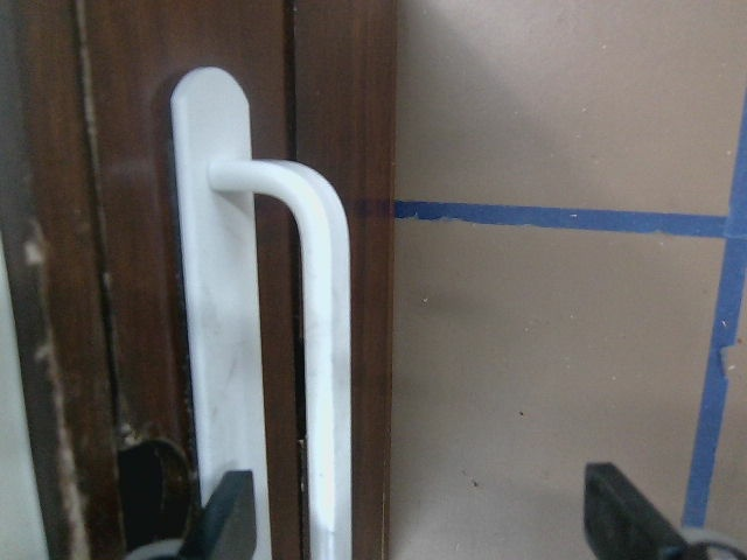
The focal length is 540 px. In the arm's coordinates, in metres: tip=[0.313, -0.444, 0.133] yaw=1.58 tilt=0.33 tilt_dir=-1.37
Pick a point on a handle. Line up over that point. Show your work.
Handle: at (218, 177)
Going straight down, the gripper lands at: (482, 349)
Offset right in the image ≈ -0.038 m
Offset up in the image ≈ 0.087 m
Image right, in the arm's axes = (cos(yaw), sin(yaw)) = (cos(1.58), sin(1.58)) = (-0.009, 1.000)
Image up, in the arm's axes = (-sin(yaw), cos(yaw)) = (-1.000, -0.009)
Move = offset right × image right + offset up × image up = -0.038 × (-0.009, 1.000) + 0.087 × (-1.000, -0.009) = (-0.087, -0.039) m
Goal = tip + move = (0.313, -0.444) + (-0.087, -0.039) = (0.226, -0.483) m
Distance to move = √((-0.087)² + (-0.039)²) = 0.095 m
Lined up to begin with (within 0.02 m)? 0.095 ≥ 0.02, so no
